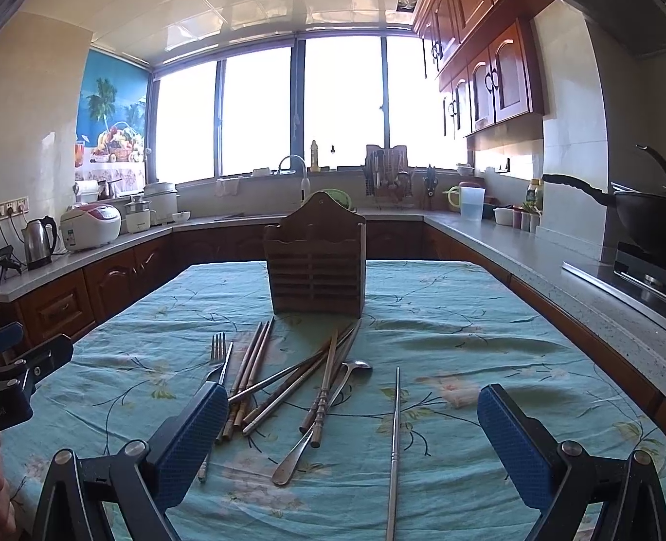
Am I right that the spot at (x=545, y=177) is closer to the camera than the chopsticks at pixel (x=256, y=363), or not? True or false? false
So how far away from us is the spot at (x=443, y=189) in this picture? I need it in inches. 71 inches
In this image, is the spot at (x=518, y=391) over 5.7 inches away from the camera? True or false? true
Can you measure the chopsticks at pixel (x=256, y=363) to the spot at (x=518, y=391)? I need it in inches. 11 inches
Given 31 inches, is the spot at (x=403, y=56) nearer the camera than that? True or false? false
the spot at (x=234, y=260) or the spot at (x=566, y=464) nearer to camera the spot at (x=566, y=464)
